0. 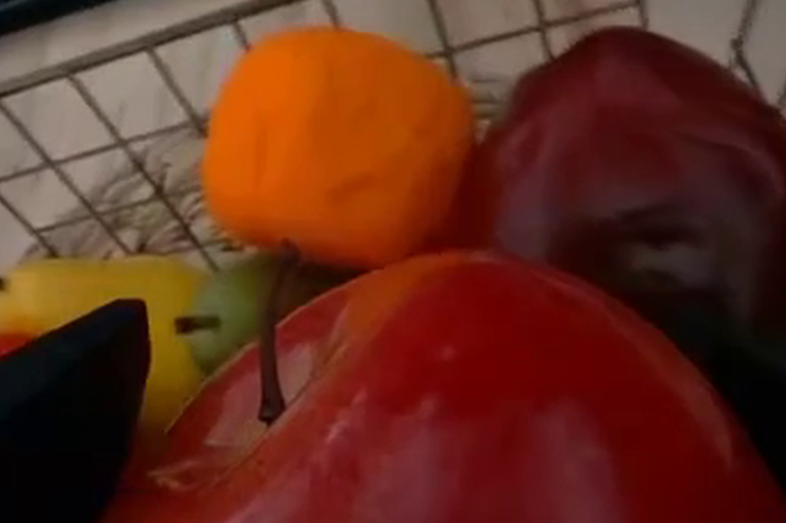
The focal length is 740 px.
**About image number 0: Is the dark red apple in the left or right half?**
right

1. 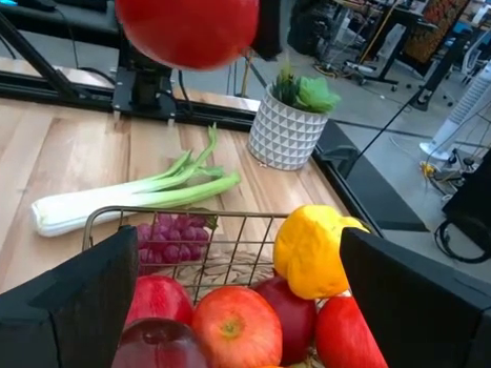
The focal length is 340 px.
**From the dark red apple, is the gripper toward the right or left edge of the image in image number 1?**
right

